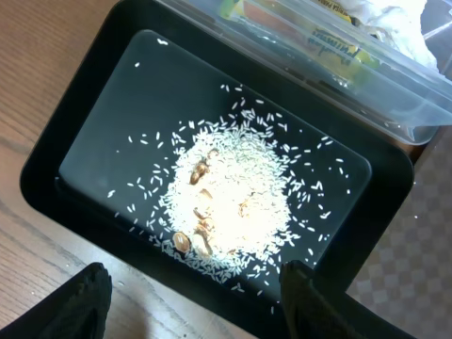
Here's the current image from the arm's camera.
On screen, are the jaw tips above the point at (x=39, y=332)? Yes.
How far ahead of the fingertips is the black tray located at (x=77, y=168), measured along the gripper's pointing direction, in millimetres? Something like 178 mm.
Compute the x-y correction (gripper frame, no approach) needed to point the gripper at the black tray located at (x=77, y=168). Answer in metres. It's 0.103 m left and 0.048 m down in the gripper's frame.
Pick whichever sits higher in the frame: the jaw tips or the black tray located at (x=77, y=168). The black tray located at (x=77, y=168) is higher in the frame.
